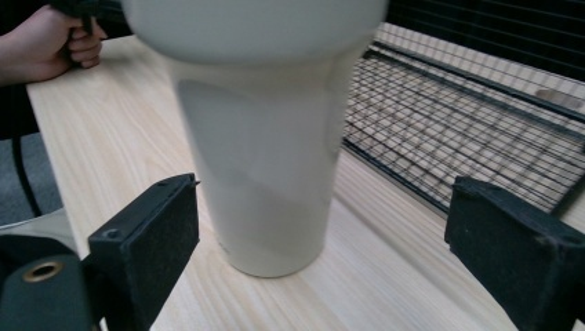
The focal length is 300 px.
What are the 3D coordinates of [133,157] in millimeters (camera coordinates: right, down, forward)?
(-145, -7, 274)

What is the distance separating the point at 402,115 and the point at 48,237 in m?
0.400

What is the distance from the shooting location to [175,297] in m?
0.178

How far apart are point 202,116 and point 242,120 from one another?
0.017m

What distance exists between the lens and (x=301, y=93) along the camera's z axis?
107mm

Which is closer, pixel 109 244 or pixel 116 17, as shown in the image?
pixel 109 244

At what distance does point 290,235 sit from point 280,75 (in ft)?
0.305

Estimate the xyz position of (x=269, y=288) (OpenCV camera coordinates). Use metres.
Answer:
(-0.014, 0.076, 0.183)

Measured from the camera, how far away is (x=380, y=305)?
6.95 inches

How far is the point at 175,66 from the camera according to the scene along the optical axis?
0.337ft

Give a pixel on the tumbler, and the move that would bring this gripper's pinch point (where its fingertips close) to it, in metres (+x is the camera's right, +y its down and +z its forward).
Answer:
[258,138], offset (-0.022, -0.017, 0.004)

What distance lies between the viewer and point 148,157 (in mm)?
274

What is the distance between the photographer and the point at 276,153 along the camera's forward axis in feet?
0.405

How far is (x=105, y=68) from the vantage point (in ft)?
1.384

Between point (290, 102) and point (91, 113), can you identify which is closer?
point (290, 102)

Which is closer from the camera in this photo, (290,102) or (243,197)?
(290,102)

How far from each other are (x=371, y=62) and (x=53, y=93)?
421mm

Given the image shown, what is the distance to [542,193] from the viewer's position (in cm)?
24.4
